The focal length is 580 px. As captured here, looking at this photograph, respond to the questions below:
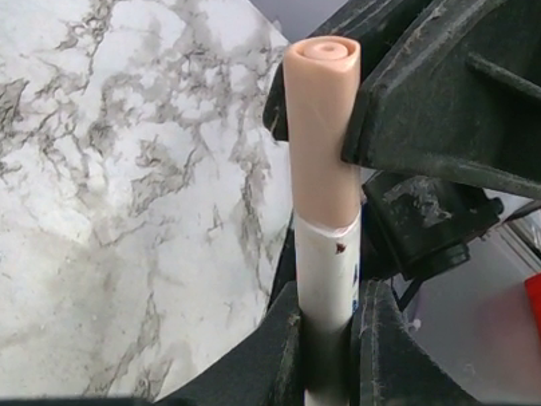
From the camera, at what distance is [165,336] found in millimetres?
350

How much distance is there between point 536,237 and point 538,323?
0.253 meters

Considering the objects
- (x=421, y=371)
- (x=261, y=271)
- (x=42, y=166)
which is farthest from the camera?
(x=261, y=271)

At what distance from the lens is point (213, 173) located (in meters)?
0.451

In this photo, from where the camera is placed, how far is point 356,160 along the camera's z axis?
0.306ft

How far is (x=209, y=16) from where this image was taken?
21.67 inches

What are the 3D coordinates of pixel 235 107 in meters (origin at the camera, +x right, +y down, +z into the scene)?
(-0.028, -0.081, 0.511)

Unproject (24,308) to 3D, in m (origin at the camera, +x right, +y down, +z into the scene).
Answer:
(-0.118, 0.052, 0.305)

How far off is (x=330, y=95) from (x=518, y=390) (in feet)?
2.112

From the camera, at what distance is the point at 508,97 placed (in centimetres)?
13.0

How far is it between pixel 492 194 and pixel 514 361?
1.166 feet

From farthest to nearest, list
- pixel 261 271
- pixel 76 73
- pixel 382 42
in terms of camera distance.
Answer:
pixel 261 271, pixel 76 73, pixel 382 42

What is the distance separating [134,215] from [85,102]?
8.2 cm

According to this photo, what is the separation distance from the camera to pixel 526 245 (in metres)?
0.887

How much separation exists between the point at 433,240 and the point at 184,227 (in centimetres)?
16.8

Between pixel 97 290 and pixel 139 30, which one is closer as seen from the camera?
pixel 97 290

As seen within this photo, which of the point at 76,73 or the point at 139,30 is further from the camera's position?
the point at 139,30

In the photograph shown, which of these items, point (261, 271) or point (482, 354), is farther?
point (482, 354)

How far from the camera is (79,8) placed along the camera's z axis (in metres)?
0.438

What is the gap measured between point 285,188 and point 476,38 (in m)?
0.396

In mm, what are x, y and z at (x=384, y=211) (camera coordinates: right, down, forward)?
(81, 6, 401)

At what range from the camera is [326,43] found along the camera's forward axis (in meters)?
0.094

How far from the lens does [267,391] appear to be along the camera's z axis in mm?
79
